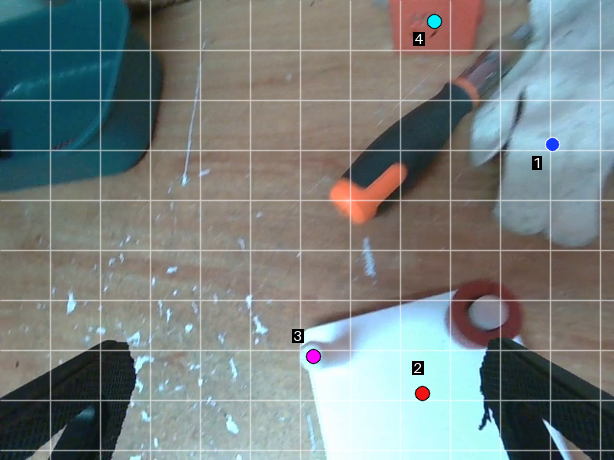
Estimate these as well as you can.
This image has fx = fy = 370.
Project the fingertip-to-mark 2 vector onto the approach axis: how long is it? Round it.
7 cm.
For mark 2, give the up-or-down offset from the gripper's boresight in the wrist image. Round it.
Down by 10 cm.
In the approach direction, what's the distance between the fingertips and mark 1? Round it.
13 cm.
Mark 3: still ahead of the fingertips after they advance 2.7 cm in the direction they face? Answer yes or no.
Yes.
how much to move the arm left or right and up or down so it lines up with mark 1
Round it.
Right by 13 cm, up by 2 cm.
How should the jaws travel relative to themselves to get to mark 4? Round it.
Right by 9 cm, up by 9 cm, forward by 23 cm.
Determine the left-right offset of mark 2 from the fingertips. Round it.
Right by 6 cm.
